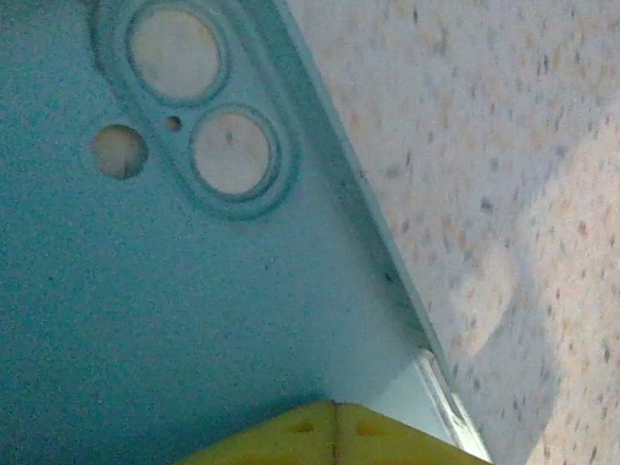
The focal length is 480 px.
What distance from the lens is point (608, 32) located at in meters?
0.130

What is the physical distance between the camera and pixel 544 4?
11.8cm

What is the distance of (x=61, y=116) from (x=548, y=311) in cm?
12.2

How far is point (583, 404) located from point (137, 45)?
0.490 ft

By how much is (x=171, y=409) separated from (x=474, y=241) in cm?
7.5

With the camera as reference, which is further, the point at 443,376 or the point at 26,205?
the point at 443,376

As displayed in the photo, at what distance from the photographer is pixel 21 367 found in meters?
0.068

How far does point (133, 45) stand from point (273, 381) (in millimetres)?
60

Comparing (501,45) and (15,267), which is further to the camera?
(501,45)

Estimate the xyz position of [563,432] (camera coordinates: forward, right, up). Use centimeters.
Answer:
(13.3, 7.4, -5.9)

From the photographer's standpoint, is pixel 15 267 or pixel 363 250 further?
pixel 363 250

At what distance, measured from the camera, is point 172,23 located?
7.5 cm

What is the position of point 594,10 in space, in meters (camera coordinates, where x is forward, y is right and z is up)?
(0.127, 0.077, 0.060)

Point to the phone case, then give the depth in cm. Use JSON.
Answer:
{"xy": [84, 331], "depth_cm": 7.1}

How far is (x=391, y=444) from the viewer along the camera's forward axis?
0.232 ft

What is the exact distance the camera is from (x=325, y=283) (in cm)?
8.9

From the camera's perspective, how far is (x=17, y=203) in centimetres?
6.6

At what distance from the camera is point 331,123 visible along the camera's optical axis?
8.7cm
